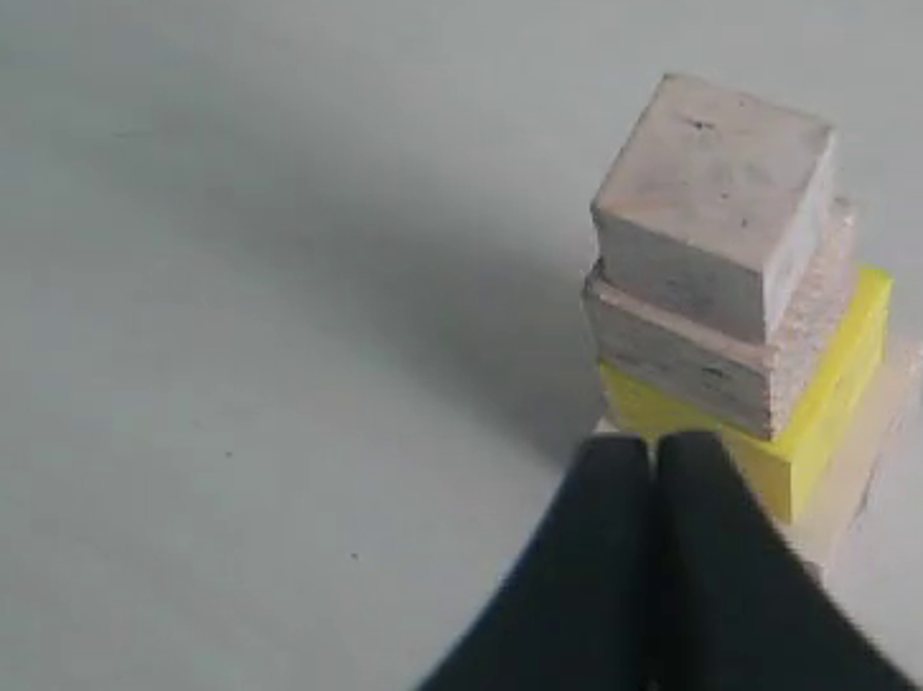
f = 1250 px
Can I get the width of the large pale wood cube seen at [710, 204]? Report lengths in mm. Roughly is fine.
49 mm, roughly.
